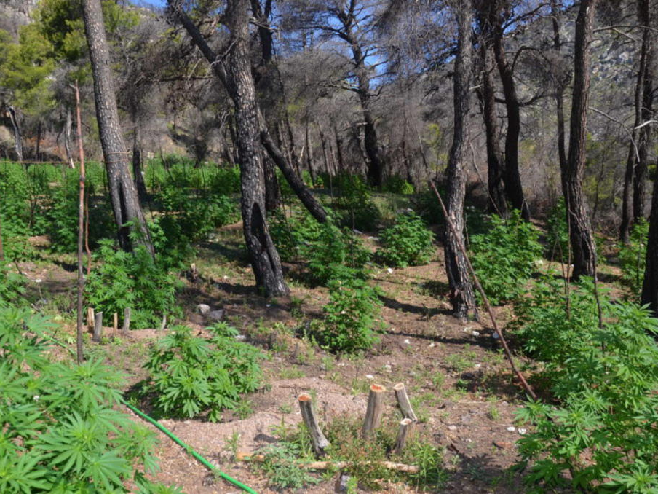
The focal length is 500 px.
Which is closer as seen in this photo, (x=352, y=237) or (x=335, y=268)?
(x=335, y=268)

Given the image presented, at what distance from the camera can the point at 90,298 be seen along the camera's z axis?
244 inches

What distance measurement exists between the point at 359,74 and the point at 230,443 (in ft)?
49.4

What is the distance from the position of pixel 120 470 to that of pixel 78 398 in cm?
48

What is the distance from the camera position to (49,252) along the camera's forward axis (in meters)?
9.42

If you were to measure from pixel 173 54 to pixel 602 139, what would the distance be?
13222mm

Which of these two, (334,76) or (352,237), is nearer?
(352,237)

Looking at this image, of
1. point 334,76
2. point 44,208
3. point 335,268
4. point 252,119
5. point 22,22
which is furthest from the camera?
point 22,22

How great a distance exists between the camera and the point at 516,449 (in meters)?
4.50

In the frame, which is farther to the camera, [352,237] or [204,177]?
[204,177]

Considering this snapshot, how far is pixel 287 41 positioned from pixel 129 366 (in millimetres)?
12025

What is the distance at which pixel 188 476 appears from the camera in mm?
3817

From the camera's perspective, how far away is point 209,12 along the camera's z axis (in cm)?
1076

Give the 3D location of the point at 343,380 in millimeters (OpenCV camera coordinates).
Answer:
(165, 1537, 5760)

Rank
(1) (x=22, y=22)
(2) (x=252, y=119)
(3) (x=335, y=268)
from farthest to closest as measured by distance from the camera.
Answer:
1. (1) (x=22, y=22)
2. (2) (x=252, y=119)
3. (3) (x=335, y=268)

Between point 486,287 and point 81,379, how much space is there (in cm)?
689

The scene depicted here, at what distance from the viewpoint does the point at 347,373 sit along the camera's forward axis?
237 inches

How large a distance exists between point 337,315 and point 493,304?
10.9ft

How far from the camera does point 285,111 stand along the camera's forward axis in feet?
44.5

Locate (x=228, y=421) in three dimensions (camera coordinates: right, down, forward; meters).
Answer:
(-0.91, 1.58, 4.55)

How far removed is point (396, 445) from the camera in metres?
4.10

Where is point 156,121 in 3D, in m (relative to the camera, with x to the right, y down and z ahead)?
(-6.20, -4.51, 18.05)

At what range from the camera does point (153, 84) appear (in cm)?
1160
